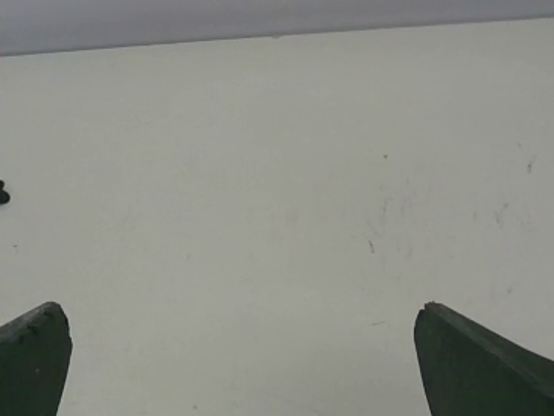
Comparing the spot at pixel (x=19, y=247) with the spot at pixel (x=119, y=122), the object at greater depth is the spot at pixel (x=119, y=122).
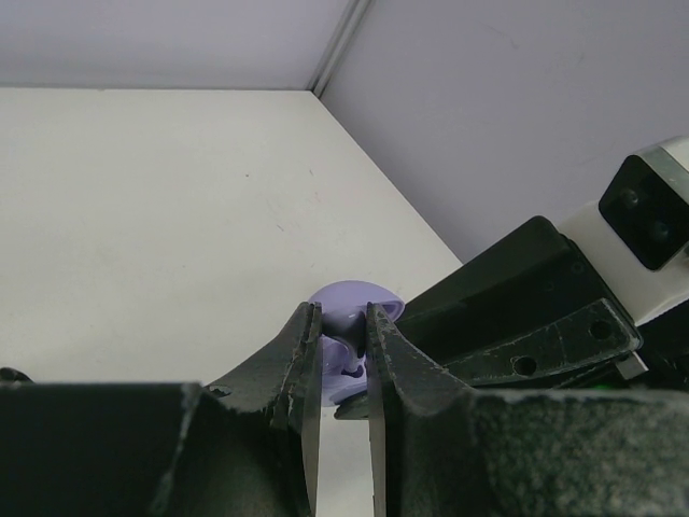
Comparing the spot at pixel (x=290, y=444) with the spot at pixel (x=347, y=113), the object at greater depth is the spot at pixel (x=347, y=113).
